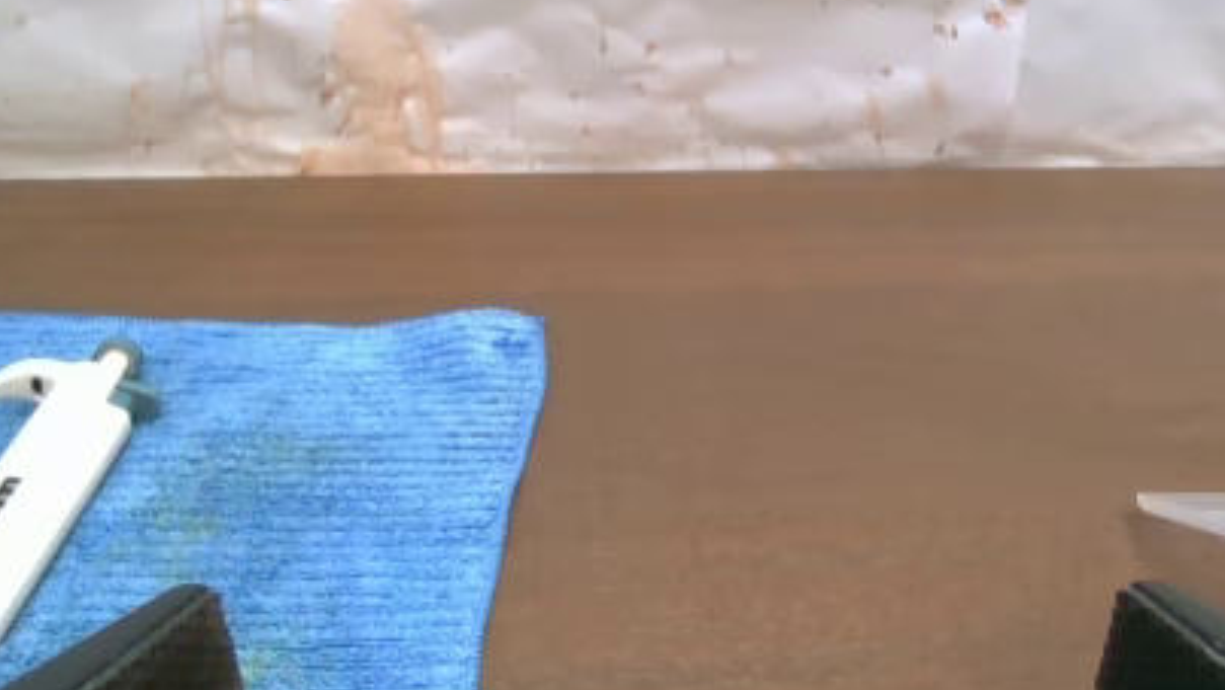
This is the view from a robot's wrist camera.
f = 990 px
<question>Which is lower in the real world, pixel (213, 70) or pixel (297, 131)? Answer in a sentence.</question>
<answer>Pixel (297, 131) is lower.</answer>
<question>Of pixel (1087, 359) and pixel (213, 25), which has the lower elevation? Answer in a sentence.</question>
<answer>It's pixel (1087, 359).</answer>
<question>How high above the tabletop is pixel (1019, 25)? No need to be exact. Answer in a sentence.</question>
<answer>It's 0.09 meters up.</answer>
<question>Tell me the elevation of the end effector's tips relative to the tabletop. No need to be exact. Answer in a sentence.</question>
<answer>I'd estimate 0.17 meters.</answer>
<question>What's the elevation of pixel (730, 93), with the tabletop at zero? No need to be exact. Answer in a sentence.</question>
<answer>It's 0.05 meters up.</answer>
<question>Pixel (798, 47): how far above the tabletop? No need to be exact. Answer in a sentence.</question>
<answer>It's 0.08 meters up.</answer>
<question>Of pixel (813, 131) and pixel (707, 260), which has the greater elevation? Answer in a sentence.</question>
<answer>Pixel (813, 131) is higher.</answer>
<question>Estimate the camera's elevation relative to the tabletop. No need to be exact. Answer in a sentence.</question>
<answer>The camera is at 0.25 meters.</answer>
